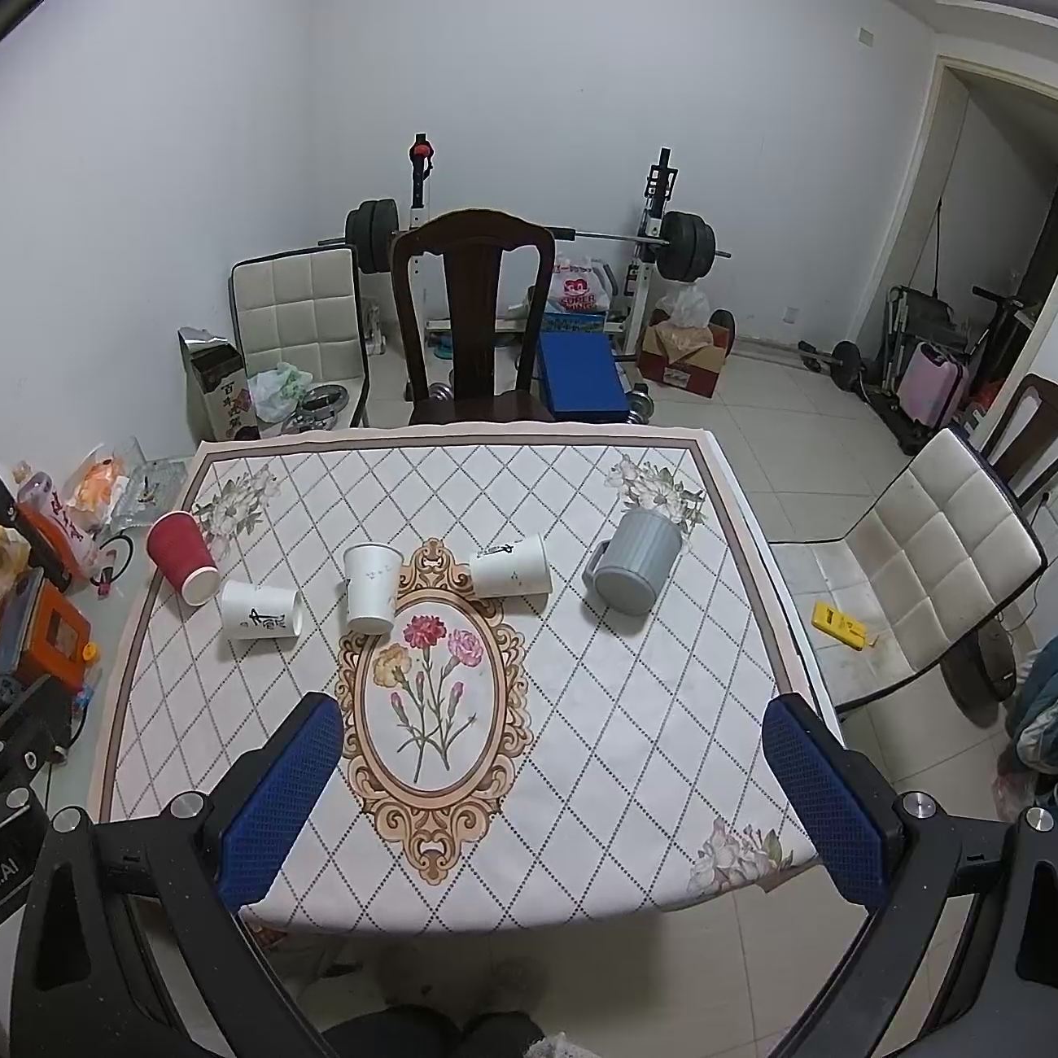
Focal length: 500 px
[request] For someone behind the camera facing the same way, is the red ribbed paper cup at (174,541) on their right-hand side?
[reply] no
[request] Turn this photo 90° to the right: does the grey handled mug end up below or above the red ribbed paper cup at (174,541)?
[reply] below
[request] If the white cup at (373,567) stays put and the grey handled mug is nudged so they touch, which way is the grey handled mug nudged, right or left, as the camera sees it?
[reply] left
